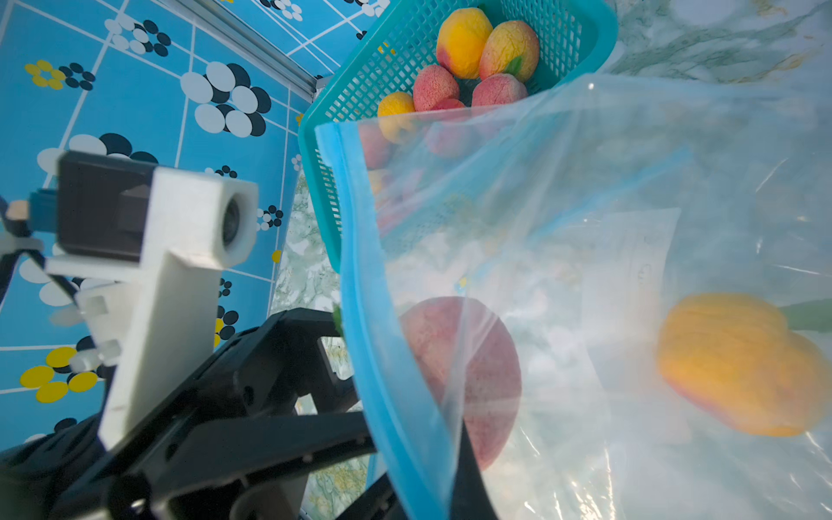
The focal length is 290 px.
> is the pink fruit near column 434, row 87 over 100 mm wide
Nope
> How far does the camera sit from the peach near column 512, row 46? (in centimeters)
32 cm
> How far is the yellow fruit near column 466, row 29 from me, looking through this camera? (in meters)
0.35 m
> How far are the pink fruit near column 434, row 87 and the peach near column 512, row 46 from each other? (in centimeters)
10 cm
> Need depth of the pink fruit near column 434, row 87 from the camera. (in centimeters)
37 cm
